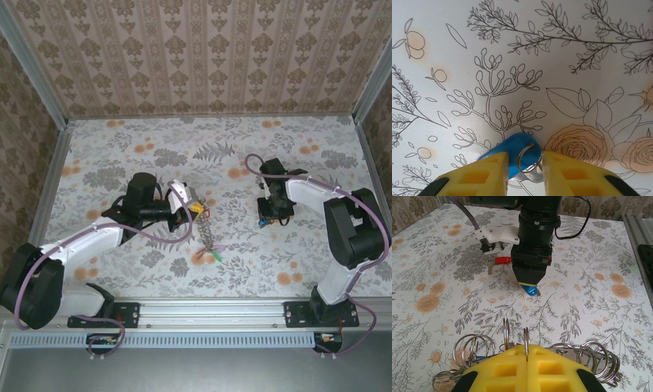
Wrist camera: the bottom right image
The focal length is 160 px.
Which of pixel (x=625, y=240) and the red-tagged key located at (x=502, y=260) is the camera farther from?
Pixel (x=625, y=240), it's more distant.
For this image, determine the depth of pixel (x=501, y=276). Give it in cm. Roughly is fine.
Maybe 37 cm.
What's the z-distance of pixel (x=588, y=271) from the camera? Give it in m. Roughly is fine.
0.38 m, roughly.
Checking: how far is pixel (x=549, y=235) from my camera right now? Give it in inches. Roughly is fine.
About 9 in.
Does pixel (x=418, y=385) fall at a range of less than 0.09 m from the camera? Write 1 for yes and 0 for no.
0
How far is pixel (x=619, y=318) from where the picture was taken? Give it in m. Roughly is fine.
It's roughly 0.29 m from the lens.
